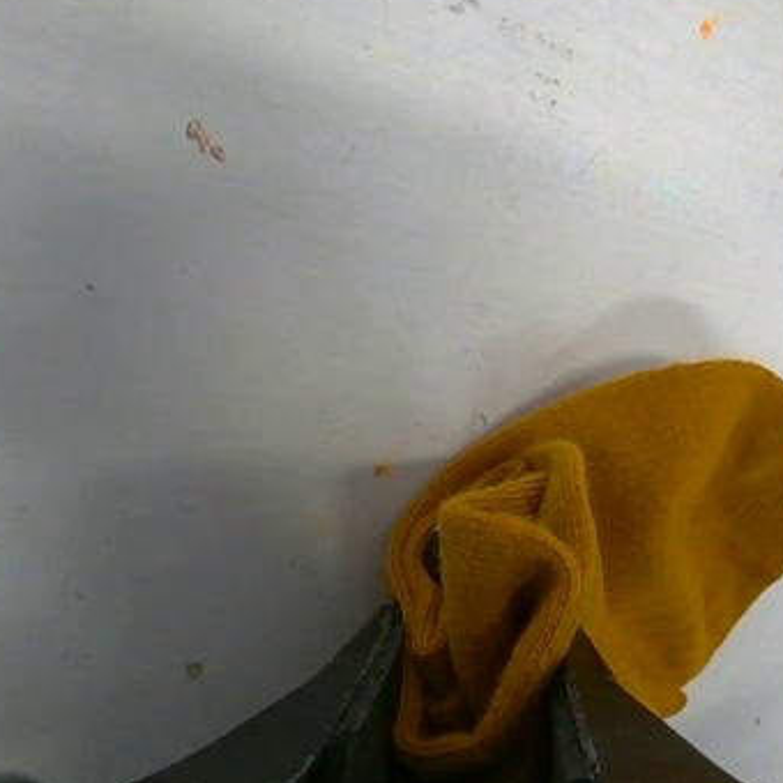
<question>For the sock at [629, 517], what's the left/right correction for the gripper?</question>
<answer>Right: 27 mm</answer>
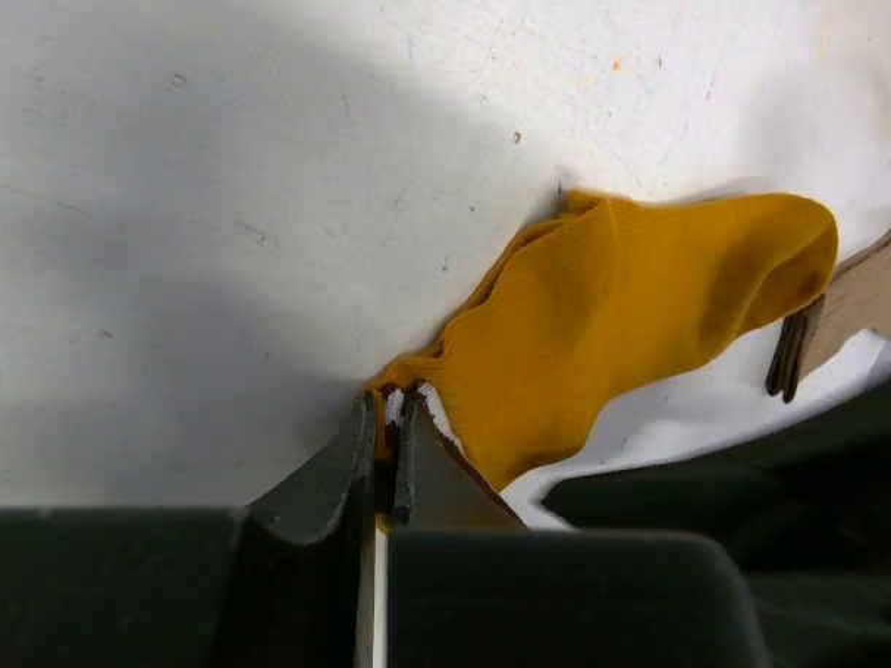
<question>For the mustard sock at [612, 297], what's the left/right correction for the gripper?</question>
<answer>Right: 72 mm</answer>
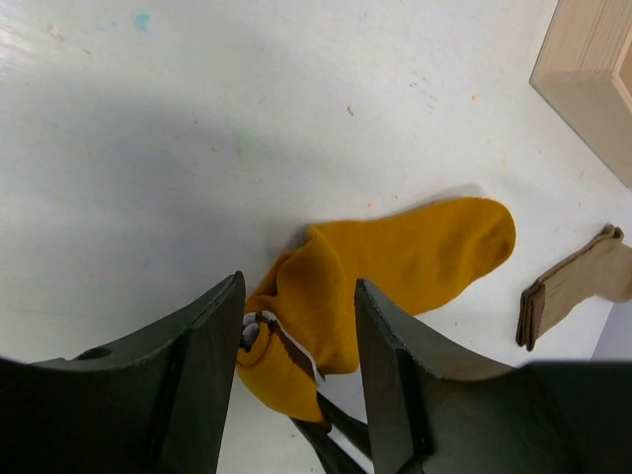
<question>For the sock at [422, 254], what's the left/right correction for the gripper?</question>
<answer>Right: 75 mm</answer>
